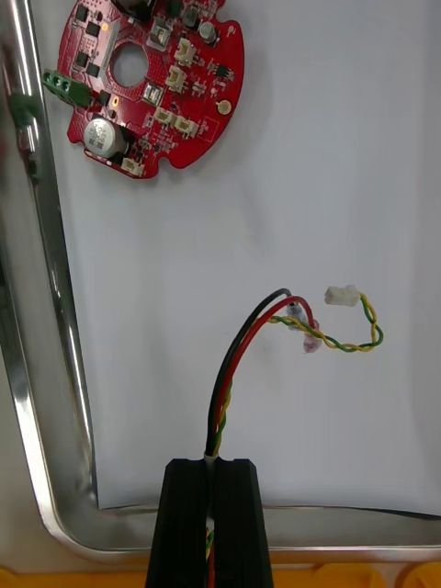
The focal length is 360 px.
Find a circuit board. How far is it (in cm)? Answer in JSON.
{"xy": [185, 101], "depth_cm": 16.2}
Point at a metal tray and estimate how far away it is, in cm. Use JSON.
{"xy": [45, 368], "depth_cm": 19.1}
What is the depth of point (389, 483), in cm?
21.1
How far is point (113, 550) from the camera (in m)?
0.21
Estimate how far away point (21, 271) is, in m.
0.18
